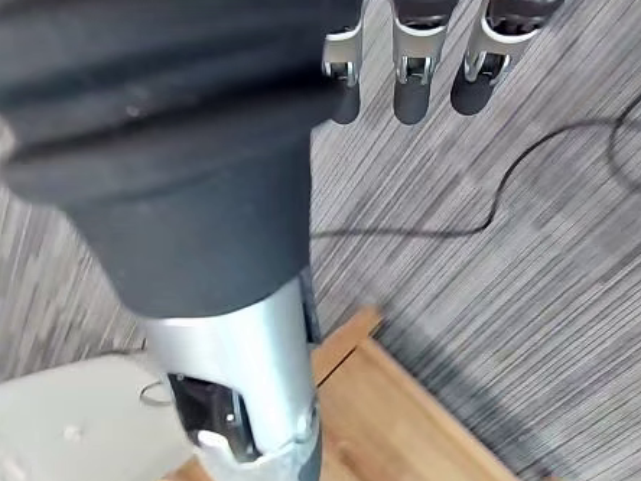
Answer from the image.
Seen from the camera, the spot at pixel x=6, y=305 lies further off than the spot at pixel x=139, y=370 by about 31.5 cm.
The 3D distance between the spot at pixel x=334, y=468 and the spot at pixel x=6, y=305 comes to 128.5 cm.
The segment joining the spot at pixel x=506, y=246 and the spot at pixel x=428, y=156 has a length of 16.9 cm.
